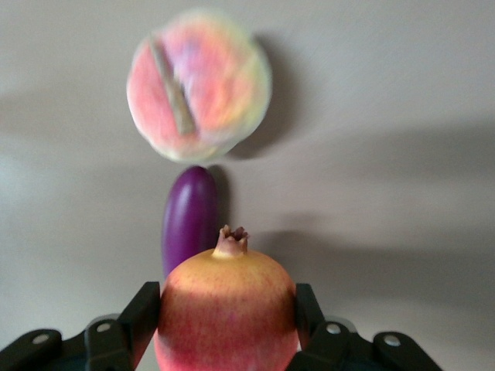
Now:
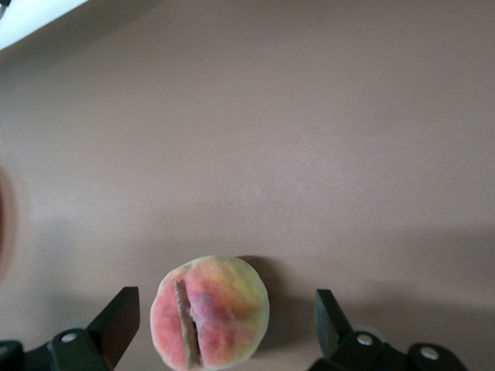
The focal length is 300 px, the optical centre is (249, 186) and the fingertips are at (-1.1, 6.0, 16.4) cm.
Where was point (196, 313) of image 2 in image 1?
[182, 71]
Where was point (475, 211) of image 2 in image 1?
out of view
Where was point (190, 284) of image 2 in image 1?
[170, 42]
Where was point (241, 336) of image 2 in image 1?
[239, 89]
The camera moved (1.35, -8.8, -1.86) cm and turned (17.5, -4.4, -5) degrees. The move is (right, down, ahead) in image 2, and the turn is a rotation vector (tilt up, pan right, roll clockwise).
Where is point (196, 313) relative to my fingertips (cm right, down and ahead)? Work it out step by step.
Match in image 1: (182, 71)
Lens distortion: small
With the camera's turn undone = (182, 71) rotated by (-17.5, 4.4, 5) degrees = (215, 165)
Parallax in y = 165 − 313 = -148 px
Pixels from centre = 165 − 186 = -21 px
Depth = (focal length × move down − pixels from centre × move ahead) ÷ parallax = (300 × (-8.8) − (-21) × (-1.86)) ÷ (-148) = (-2640 − 39.06) ÷ (-148) = -2679.06 ÷ (-148) = 18.1 cm
Right of the camera = (x − centre x) × depth ÷ focal length = (196 − 249) × 18.1 ÷ 300 = -3.2 cm
Down from the camera = (y − centre y) × depth ÷ focal length = (313 − 186) × 18.1 ÷ 300 = 7.7 cm
From the fingertips = (right, down, depth) − fingertips = (-3.2, 7.7, 18.1) − (-1.1, 6.0, 16.4) = (-2.1, 1.7, 1.7) cm
If I closed now, would that point be between the fingertips? no
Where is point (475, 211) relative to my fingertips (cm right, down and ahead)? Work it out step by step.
Match in image 1: out of view, so can't triangulate
Estimated depth ≈ 17.1 cm
Right of the camera = (x − centre x) × depth ÷ focal length = (475 − 249) × 17.1 ÷ 300 = 12.9 cm
Down from the camera = (y − centre y) × depth ÷ focal length = (211 − 186) × 17.1 ÷ 300 = 1.4 cm
From the fingertips = (right, down, depth) − fingertips = (12.9, 1.4, 17.1) − (-1.1, 6.0, 16.4) = (14.0, -4.6, 0.7) cm
If I closed now, would that point be between the fingertips? no
